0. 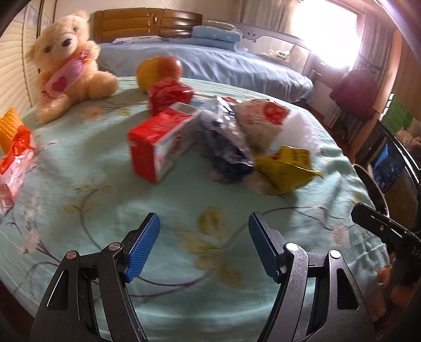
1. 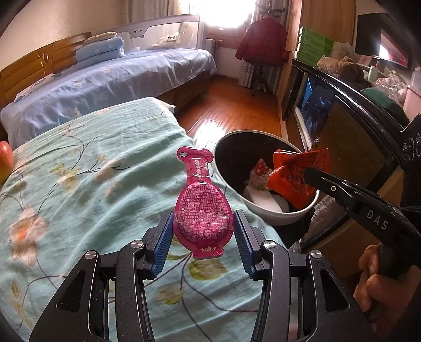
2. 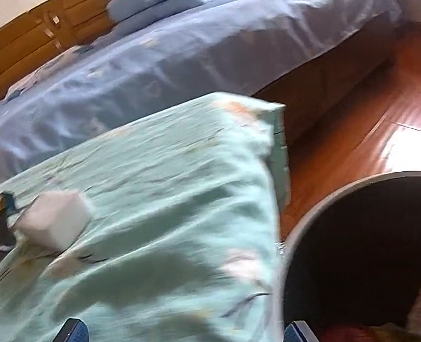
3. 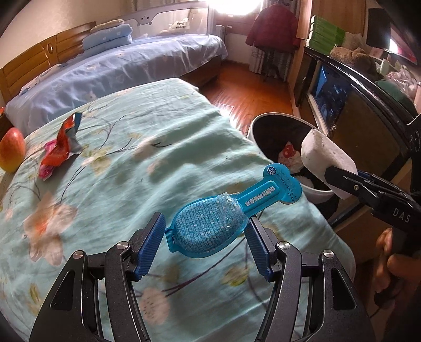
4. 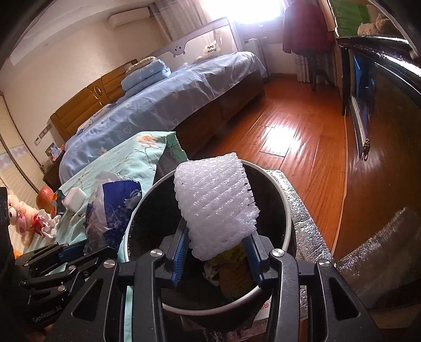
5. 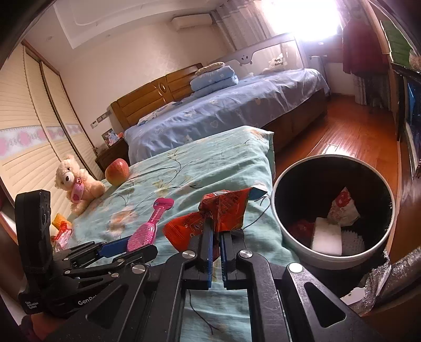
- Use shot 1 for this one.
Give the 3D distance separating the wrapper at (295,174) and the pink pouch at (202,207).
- That's roughly 107 millimeters.
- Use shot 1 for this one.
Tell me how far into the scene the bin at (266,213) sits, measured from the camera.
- It's 190 millimeters away.
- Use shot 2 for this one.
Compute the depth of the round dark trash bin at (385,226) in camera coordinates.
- 220 millimeters.
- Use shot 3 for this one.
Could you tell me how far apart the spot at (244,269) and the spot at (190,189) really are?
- roughly 92 millimeters
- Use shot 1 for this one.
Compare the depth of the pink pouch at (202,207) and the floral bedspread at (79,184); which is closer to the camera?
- The pink pouch is the nearer one.
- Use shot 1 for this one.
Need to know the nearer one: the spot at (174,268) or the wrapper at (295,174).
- The nearer one is the spot at (174,268).
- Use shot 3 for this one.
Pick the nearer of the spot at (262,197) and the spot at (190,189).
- It looks like the spot at (262,197) is nearer.
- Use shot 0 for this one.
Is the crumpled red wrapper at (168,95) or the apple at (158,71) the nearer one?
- The crumpled red wrapper is nearer the lens.
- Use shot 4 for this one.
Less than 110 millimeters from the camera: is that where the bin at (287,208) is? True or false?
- false
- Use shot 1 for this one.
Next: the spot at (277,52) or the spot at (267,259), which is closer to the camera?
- the spot at (267,259)
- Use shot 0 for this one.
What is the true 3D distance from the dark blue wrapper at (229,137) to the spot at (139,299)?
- 164 millimeters
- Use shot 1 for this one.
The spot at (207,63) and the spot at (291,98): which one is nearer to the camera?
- Pretty sure it's the spot at (291,98).
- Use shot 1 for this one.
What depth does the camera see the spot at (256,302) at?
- The camera is 100 millimeters from the spot at (256,302).
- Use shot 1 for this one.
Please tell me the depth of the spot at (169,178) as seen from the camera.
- It's about 197 millimeters away.
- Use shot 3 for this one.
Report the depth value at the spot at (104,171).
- Estimated at 172 millimeters.
